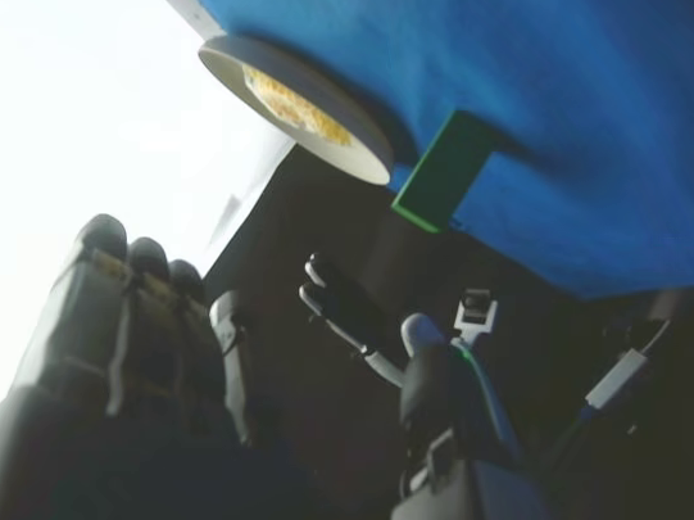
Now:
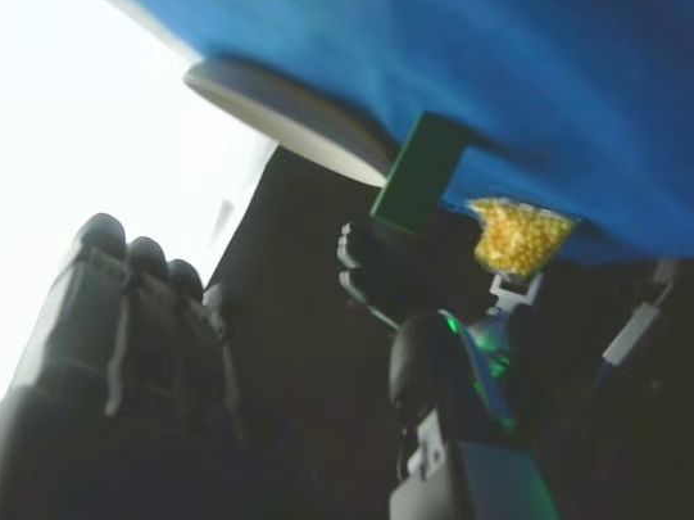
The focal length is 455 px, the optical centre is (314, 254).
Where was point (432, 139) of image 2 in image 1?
[461, 136]
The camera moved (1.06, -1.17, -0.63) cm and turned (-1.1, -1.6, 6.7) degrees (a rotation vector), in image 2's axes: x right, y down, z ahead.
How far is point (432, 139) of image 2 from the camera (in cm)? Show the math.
Match in image 1: (461, 136)
Lens distortion: small
Without the rotation = (461, 136) rotated by (1.1, 1.6, -6.7) degrees = (460, 108)
Disparity in y = 108 − 139 = -31 px
Pixels from centre = 108 − 254 = -146 px
Depth = (focal length × move down − pixels from centre × move ahead) / disparity = (455 × (-1.17) − (-146) × (-0.63)) / (-31) = (-532.35 − 91.98) / (-31) = -624.33 / (-31) = 20.1 cm
